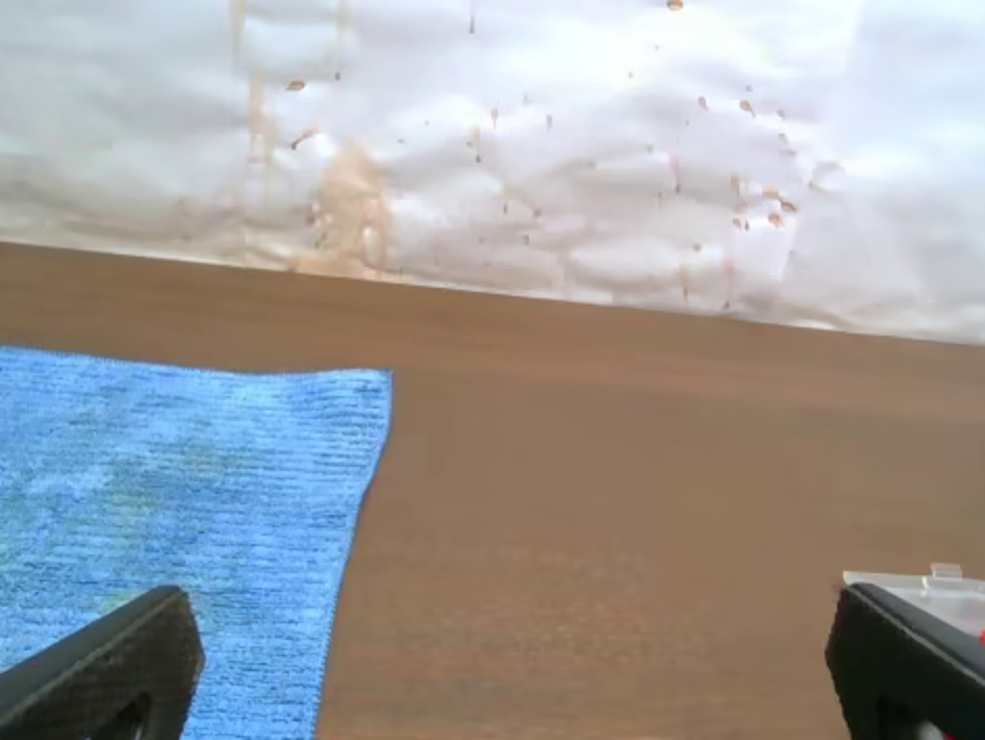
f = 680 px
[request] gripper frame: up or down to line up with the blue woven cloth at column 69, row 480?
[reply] Down.
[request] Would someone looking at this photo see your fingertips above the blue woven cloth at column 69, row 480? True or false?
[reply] False.
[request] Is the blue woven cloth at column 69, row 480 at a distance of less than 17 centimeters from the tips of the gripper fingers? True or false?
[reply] False.
